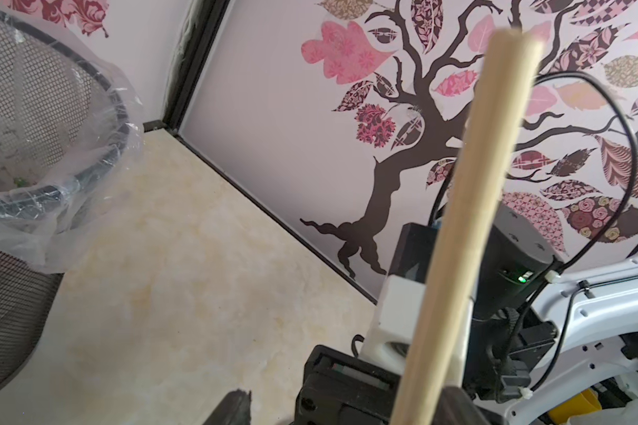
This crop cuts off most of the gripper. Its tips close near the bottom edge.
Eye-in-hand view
Estimate how far the bare wooden stick sits to the left or right of the gripper tips. No need to be exact.
Answer: Right by 2 cm
Where along the depth axis is the bare wooden stick, counting from the camera? No need to be exact.
Answer: 7 cm
How much higher or lower than the tool line is the bare wooden stick, as seen by the wrist camera? No need to be exact.
Answer: Up by 4 cm
